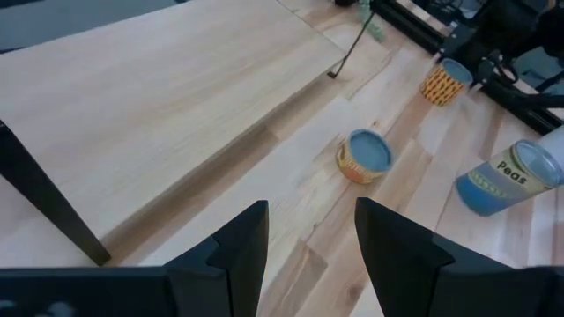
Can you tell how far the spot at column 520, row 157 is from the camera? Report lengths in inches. 13.6 in
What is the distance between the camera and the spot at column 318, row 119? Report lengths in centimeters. 41.0 cm
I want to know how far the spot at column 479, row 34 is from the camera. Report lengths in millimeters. 564 mm
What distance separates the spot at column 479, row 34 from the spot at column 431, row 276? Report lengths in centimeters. 67.9 cm
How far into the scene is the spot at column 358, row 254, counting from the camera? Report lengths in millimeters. 316 mm
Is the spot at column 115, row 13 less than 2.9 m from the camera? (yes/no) Yes
